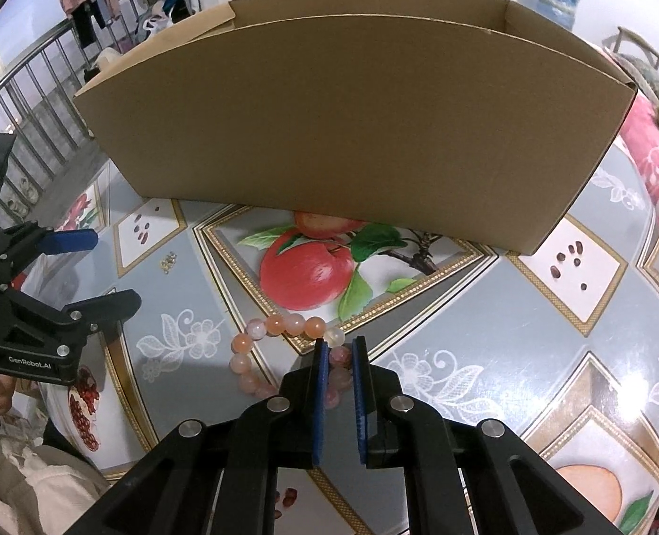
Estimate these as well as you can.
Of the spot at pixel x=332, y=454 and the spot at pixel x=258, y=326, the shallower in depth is the spot at pixel x=332, y=454.
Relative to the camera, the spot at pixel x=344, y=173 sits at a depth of 5.2 inches.
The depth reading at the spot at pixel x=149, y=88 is 4.0 inches.
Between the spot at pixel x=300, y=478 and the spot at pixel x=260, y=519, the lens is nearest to the spot at pixel x=260, y=519.
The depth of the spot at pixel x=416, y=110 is 3.5 inches.
